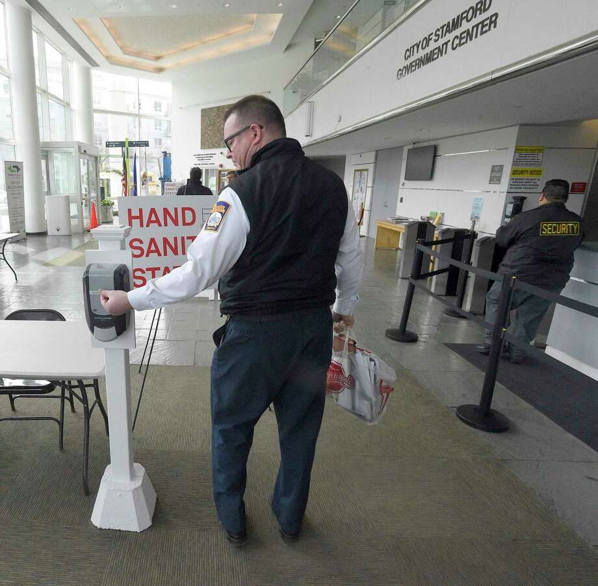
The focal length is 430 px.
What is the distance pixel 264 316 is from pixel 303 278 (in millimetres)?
189

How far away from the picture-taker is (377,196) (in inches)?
459

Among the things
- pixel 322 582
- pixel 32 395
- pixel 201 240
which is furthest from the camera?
pixel 32 395

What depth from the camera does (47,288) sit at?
225 inches

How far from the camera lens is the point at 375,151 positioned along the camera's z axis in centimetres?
1177

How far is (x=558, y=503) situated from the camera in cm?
214

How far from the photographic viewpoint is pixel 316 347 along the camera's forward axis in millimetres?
1608

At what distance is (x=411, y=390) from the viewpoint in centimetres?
328

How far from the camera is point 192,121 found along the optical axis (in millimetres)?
17219

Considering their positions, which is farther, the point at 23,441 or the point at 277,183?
the point at 23,441

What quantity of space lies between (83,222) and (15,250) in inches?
144

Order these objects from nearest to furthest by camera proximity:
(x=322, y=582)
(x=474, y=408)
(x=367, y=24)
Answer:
(x=322, y=582) → (x=474, y=408) → (x=367, y=24)

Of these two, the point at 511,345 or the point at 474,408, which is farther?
the point at 511,345

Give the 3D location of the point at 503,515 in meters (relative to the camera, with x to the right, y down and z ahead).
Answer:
(0.96, 1.05, 2.03)

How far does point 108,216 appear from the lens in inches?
575

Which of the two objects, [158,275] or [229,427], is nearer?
[229,427]

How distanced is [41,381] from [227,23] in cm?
1300

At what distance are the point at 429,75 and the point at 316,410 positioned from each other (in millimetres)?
4445

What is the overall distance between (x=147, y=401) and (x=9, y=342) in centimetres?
111

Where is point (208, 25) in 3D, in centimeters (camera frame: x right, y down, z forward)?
(-260, -773, 1245)

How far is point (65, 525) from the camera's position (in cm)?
183

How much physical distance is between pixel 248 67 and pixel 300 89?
504cm

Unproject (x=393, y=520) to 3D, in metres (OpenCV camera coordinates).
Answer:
(0.43, 1.04, 1.97)
